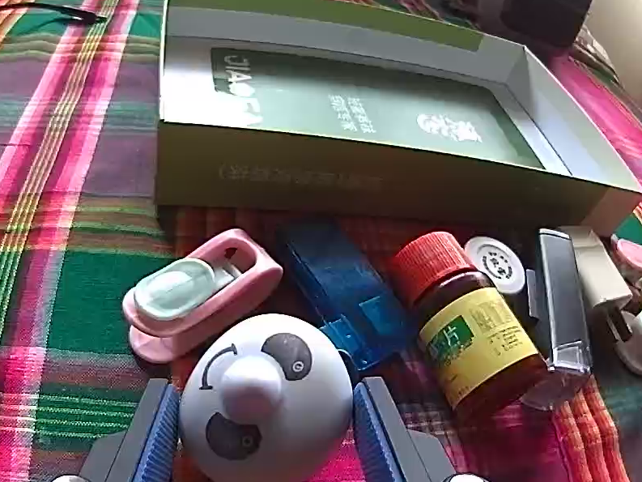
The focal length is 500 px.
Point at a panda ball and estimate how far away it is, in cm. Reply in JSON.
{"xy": [264, 410], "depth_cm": 10.5}
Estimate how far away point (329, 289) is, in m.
0.148
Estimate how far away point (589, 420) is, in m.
0.149
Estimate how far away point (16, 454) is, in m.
0.111
